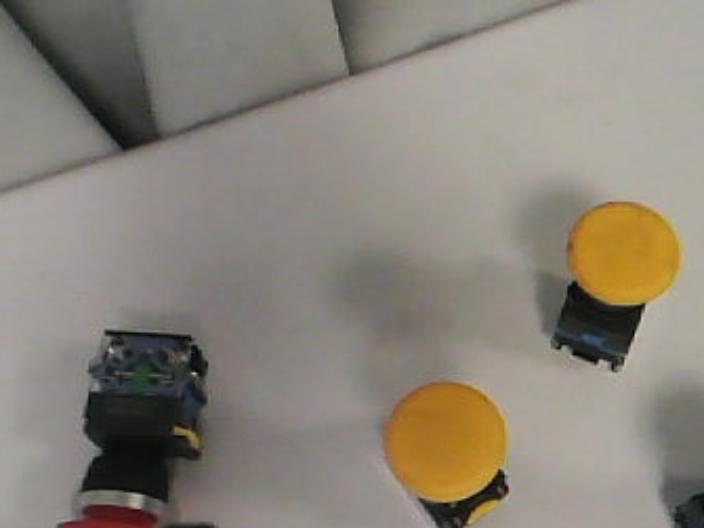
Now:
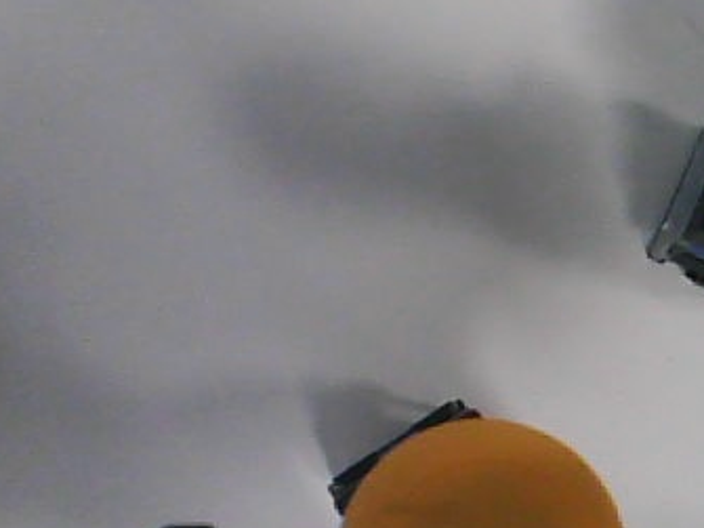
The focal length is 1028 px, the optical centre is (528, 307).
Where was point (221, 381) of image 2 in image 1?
[336, 423]
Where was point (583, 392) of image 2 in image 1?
[522, 417]
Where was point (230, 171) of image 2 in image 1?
[338, 320]
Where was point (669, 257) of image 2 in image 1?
[559, 343]
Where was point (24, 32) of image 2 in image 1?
[240, 264]
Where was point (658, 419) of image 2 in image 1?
[563, 429]
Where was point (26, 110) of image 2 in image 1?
[242, 300]
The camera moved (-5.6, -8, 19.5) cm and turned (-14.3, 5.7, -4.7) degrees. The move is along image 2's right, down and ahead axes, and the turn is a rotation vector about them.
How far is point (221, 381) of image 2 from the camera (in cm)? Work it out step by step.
Same point in image 1: (336, 423)
Lens distortion: small
Without the rotation = (336, 423) rotated by (14.3, -5.7, 4.7) degrees = (228, 144)
Disparity in y = 144 - 381 = -237 px
Pixels from centre = 144 - 307 = -163 px
Depth = (focal length · move down - pixels from centre · move ahead) / disparity = (1028 · (-8) - (-163) · 19.5) / (-237) = (-8224 - (-3178.5)) / (-237) = -5045.5 / (-237) = 21.3 cm
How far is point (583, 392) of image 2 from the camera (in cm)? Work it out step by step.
Same point in image 1: (522, 417)
Lens distortion: small
Without the rotation = (522, 417) rotated by (14.3, -5.7, 4.7) degrees = (420, 154)
Disparity in y = 154 - 392 = -238 px
Pixels from centre = 154 - 307 = -153 px
Depth = (focal length · move down - pixels from centre · move ahead) / disparity = (1028 · (-8) - (-153) · 19.5) / (-238) = (-8224 - (-2983.5)) / (-238) = -5240.5 / (-238) = 22.0 cm
